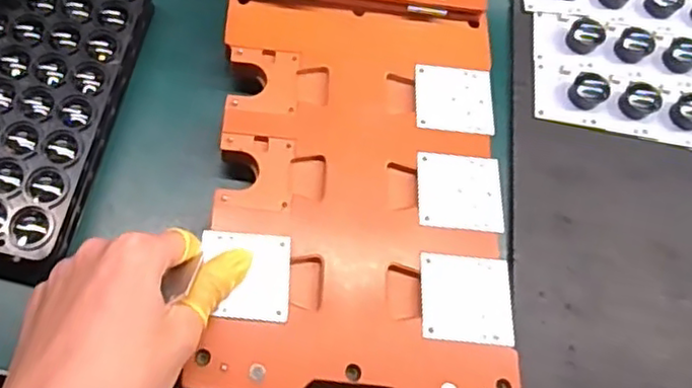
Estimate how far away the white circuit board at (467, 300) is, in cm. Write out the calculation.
Opposite edges: (420, 302), (511, 302)
Physical span ≈ 4.8 cm
Span in pixels = 511 − 420 = 91 px
Focal length ≈ 650 px
Distance from the camera = focal length × physical span ÷ span in pixels = 650 × 4.8 ÷ 91 = 34.3 cm
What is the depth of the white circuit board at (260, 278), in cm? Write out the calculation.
Opposite edges: (245, 233), (246, 320)
Physical span ≈ 4.6 cm
Span in pixels = √((246 − 245)² + (320 − 233)²) = 87 px
Distance from the camera = focal length × physical span ÷ span in pixels = 650 × 4.6 ÷ 87 = 34.4 cm
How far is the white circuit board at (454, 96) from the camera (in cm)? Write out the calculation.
Opposite edges: (414, 100), (492, 100)
Physical span ≈ 4.8 cm
Span in pixels = 492 − 414 = 78 px
Distance from the camera = focal length × physical span ÷ span in pixels = 650 × 4.8 ÷ 78 = 40.0 cm
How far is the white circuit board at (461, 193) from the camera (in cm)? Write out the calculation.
Opposite edges: (417, 194), (501, 194)
Physical span ≈ 4.8 cm
Span in pixels = 501 − 417 = 84 px
Distance from the camera = focal length × physical span ÷ span in pixels = 650 × 4.8 ÷ 84 = 37.1 cm
